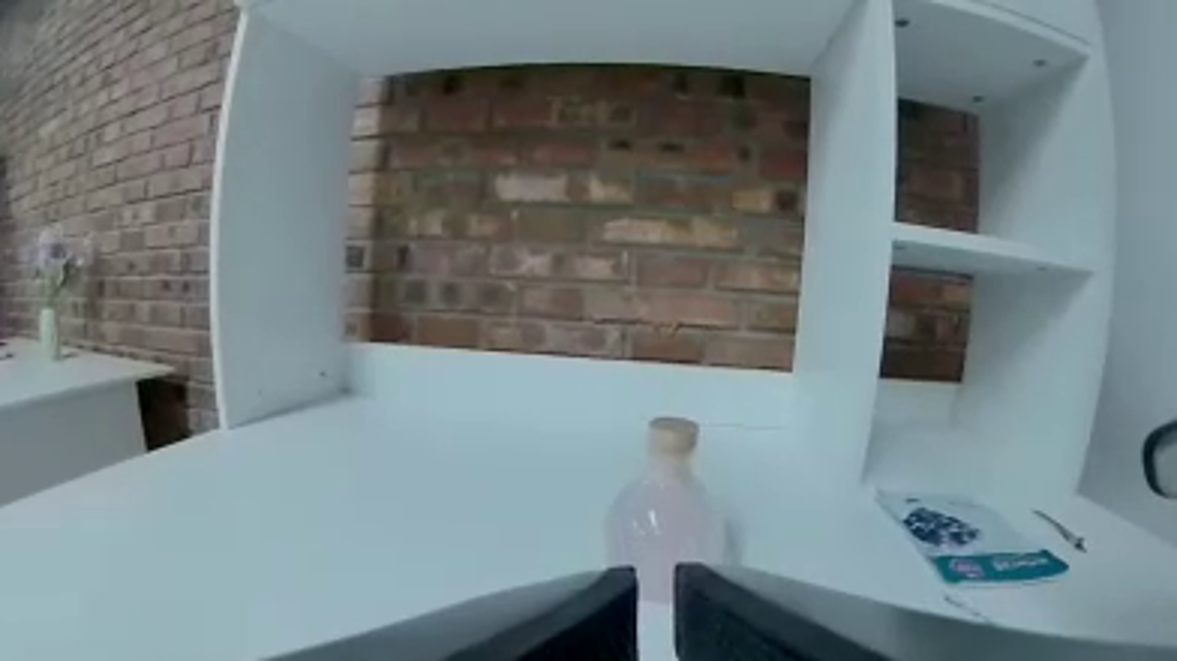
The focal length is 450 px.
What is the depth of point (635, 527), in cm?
25.8
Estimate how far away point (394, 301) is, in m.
0.71
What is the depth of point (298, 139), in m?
0.49
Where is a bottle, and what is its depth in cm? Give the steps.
Pixel: (668, 524)
Endpoints: (608, 524), (706, 499)
Size in the image = √((706 − 608)² + (524 − 499)²) = 101 px
Physical size ≈ 6.2 cm
Distance from the camera = focal length × physical size / size in the image = 450 × 6.2 / 101 = 27.6 cm
